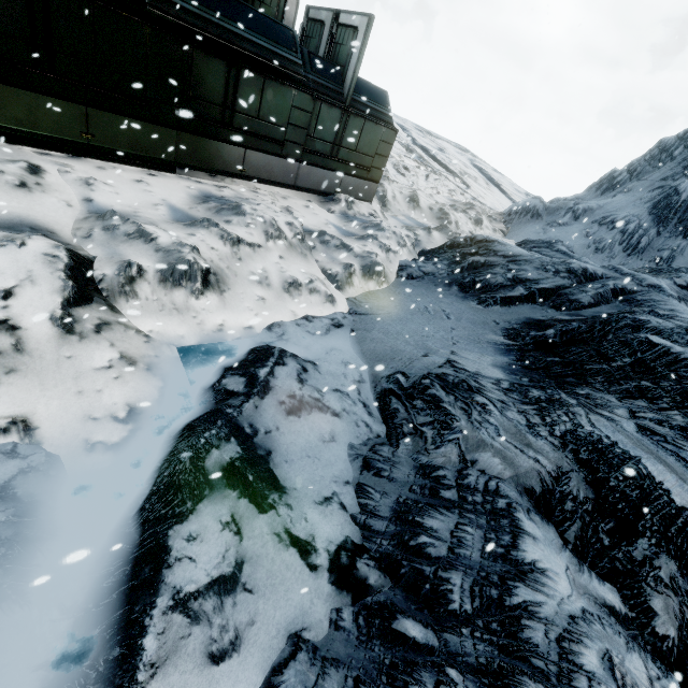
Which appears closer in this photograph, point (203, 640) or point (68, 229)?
point (203, 640)

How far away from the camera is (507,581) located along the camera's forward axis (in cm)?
293

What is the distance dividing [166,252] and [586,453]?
6847 millimetres

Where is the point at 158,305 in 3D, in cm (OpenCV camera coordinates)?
(-299, -61, 554)

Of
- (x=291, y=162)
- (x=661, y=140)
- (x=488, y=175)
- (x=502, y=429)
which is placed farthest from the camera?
(x=488, y=175)

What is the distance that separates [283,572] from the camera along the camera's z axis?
10.6 ft

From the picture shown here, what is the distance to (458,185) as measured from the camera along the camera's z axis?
28.0 meters

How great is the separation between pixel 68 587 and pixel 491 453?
14.7 feet

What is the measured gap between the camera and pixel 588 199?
943 inches

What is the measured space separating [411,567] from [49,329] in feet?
16.1

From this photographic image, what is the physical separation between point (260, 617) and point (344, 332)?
5141 millimetres

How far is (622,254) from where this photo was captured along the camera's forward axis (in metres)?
19.0

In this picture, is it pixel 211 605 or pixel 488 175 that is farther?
pixel 488 175

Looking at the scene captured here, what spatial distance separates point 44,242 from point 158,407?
2854 mm

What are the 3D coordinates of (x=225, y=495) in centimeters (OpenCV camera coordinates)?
(-117, 149, 338)

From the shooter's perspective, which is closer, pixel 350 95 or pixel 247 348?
pixel 247 348

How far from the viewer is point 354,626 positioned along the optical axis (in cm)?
295

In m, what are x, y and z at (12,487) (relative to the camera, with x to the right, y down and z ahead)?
(-3.09, 1.34, 3.21)

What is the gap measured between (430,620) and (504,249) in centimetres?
1108

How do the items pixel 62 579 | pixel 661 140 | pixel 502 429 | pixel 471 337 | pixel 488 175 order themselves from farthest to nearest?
1. pixel 488 175
2. pixel 661 140
3. pixel 471 337
4. pixel 502 429
5. pixel 62 579

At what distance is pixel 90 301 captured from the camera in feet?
15.9

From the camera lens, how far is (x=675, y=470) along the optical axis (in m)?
3.99

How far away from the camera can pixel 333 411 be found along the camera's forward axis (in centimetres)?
518
